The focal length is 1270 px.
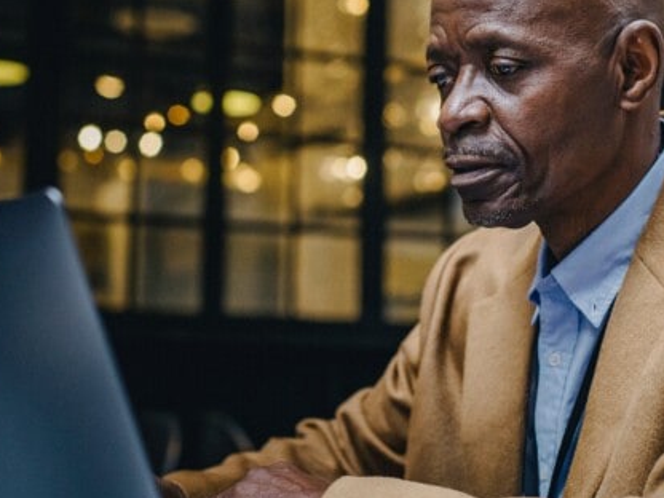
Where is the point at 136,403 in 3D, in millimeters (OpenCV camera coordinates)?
(-905, 715, 5948)

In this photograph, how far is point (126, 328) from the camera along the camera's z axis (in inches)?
232

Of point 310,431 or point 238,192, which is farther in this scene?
point 238,192

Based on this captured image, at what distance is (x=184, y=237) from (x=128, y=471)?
209 inches

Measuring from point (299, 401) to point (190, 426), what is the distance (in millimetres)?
583

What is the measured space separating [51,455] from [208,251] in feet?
17.1

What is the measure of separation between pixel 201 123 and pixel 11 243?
5.29 metres

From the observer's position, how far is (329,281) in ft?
20.6

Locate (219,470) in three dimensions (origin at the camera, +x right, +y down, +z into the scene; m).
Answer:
(-0.13, 0.26, 1.52)

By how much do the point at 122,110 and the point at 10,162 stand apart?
0.58 metres

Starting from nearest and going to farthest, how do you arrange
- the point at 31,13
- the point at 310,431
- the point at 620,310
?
the point at 620,310
the point at 310,431
the point at 31,13

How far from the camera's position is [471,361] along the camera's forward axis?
1.60 m

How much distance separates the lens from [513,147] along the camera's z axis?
53.9 inches

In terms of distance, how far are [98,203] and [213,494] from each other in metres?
4.64

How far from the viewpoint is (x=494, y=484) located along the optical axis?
1.52m

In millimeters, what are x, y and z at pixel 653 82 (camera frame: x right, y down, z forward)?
(366, -190, 1426)

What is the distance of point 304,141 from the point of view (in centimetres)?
631

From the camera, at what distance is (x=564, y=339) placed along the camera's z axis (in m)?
1.52

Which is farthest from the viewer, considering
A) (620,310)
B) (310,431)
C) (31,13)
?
(31,13)

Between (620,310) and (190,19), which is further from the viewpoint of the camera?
(190,19)

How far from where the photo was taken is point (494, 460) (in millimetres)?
1515

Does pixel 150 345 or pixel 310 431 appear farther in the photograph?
pixel 150 345

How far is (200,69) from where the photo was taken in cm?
616
